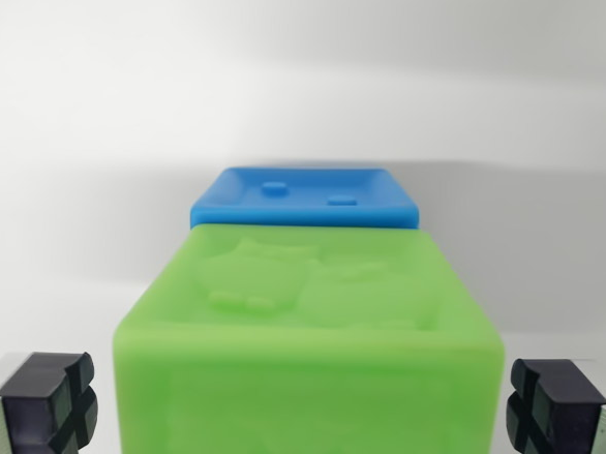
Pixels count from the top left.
1. Which has the larger distance to the camera, point x=472, y=33 or point x=340, y=202?
Options: point x=340, y=202 | point x=472, y=33
point x=472, y=33
2. For this image, determine the depth of point x=102, y=197.
Options: 39 cm | 18 cm
18 cm
3. Is it point x=572, y=356 or point x=452, y=423 that's closer to the camera?
Options: point x=452, y=423 | point x=572, y=356
point x=452, y=423
4. Could you work out the distance between point x=102, y=197 and point x=13, y=302?
Options: 12 cm | 2 cm | 5 cm
5 cm
5. I'd like the distance from the camera to point x=518, y=250.
Options: 10 cm | 18 cm | 5 cm
18 cm
6. what's the real distance point x=572, y=356 to point x=340, y=202
Options: 20 cm | 12 cm
12 cm
